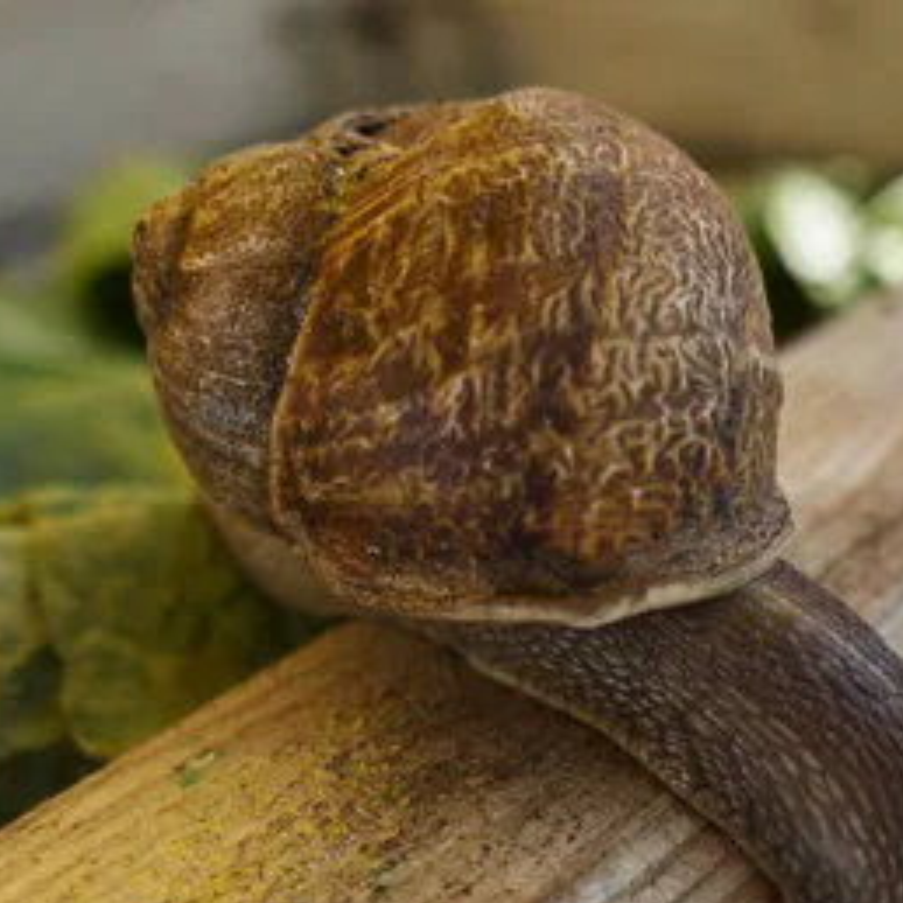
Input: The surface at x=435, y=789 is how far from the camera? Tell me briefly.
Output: The range from the camera to the surface at x=435, y=789 is 0.127 meters.
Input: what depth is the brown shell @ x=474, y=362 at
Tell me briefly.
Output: The distance between the lens and the brown shell @ x=474, y=362 is 0.123 meters.
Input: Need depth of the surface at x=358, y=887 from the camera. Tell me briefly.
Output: The z-distance from the camera to the surface at x=358, y=887 is 0.123 meters.
